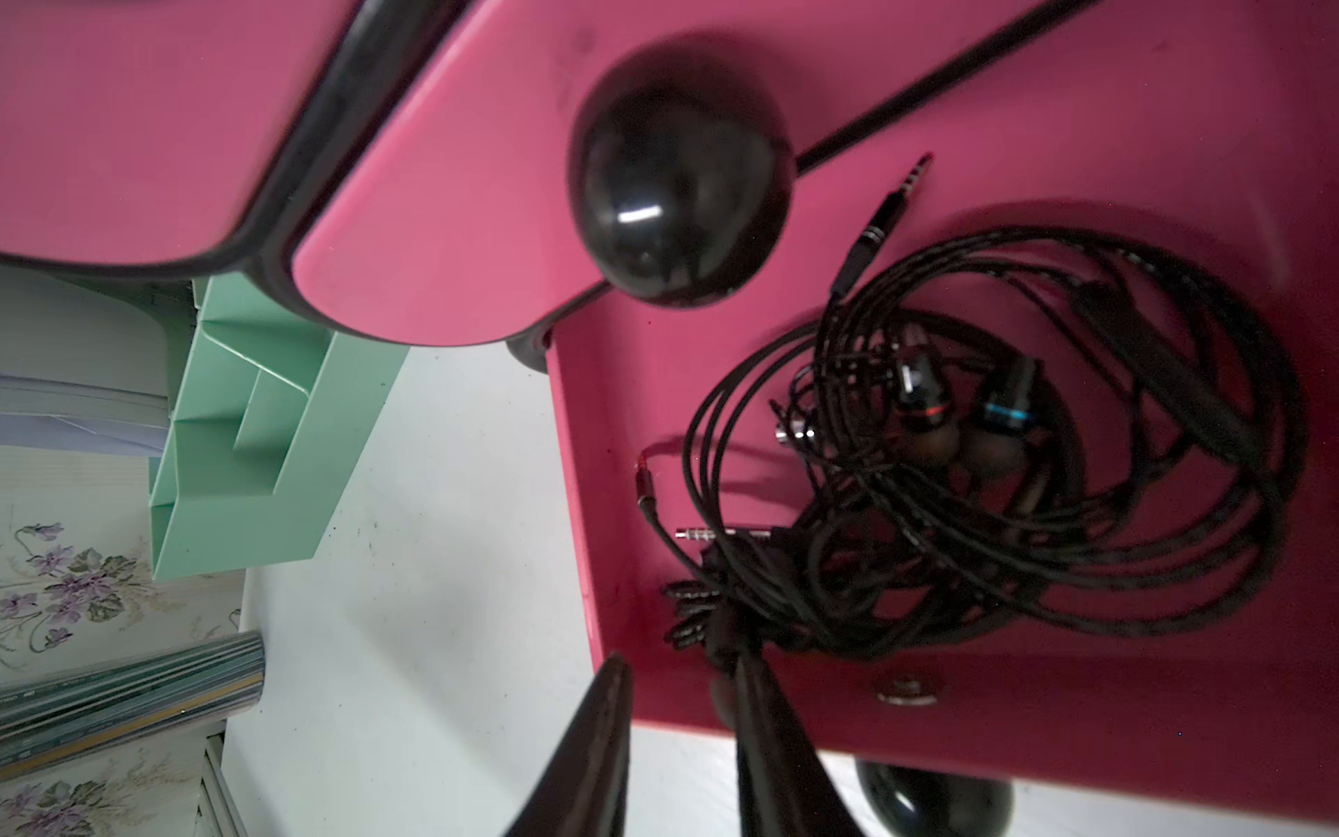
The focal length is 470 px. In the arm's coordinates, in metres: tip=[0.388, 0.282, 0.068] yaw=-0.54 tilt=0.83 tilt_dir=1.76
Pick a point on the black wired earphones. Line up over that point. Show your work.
Black wired earphones: at (942, 508)
Where the gripper would land: (795, 612)
Error right in the picture ~ 0.045 m
Error up in the picture ~ 0.033 m
Picture right, in the arm's axes = (cos(yaw), sin(yaw)) = (cos(-0.54), sin(-0.54)) = (0.858, -0.514)
Picture up, in the arm's axes = (-sin(yaw), cos(yaw)) = (0.514, 0.858)
Move = error right * picture right + error up * picture up = 0.045 * (0.858, -0.514) + 0.033 * (0.514, 0.858) = (0.056, 0.005) m
New position = tip + move = (0.388, 0.282) + (0.056, 0.005) = (0.444, 0.287) m
Distance to move = sqrt(0.056**2 + 0.005**2) = 0.056 m
Already lined up (within 0.02 m)? 0.056 >= 0.02, so no
